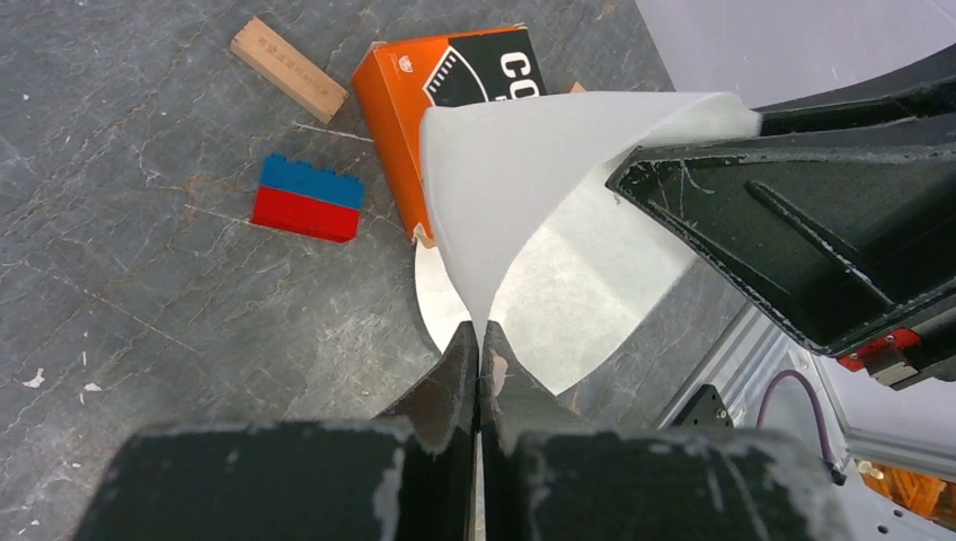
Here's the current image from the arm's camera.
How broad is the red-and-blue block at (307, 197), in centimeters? Approx. 4.1 cm
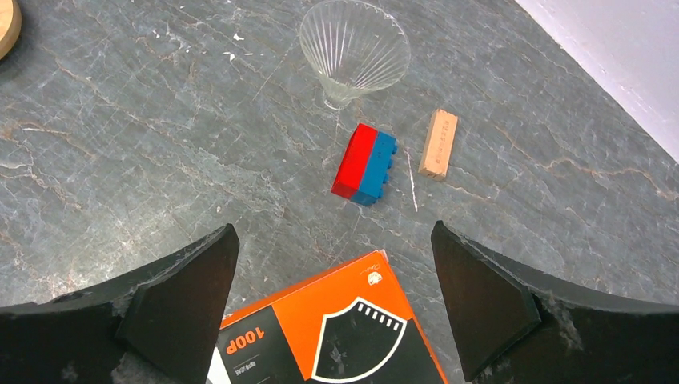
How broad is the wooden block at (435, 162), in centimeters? Approx. 2.8 cm
